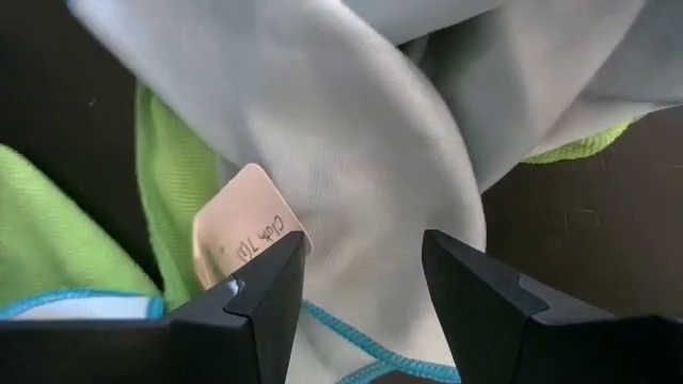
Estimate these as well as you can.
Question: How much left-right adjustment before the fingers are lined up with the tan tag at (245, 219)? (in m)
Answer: left 0.043

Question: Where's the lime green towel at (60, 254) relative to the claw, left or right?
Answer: left

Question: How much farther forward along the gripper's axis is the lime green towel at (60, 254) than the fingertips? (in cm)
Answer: 3.7

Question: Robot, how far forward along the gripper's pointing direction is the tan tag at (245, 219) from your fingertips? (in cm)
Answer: 1.4

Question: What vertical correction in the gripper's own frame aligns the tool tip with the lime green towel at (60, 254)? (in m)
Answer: down 0.024

